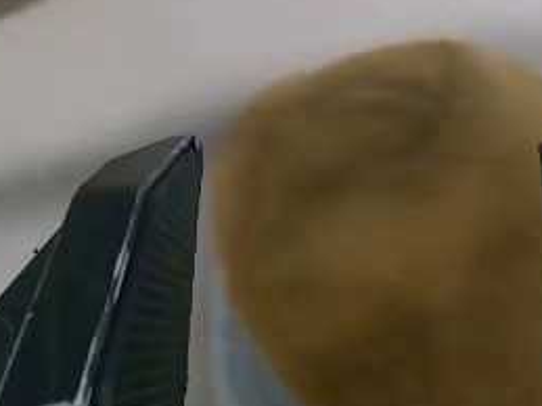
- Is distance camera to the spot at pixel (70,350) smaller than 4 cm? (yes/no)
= no
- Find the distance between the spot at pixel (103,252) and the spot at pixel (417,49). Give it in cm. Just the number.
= 8
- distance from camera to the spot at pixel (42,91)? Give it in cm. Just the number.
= 15
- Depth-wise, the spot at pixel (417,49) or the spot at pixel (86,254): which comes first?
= spot at pixel (86,254)
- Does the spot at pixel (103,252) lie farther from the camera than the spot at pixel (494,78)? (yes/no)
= no
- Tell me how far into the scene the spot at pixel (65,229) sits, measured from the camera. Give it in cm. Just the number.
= 8
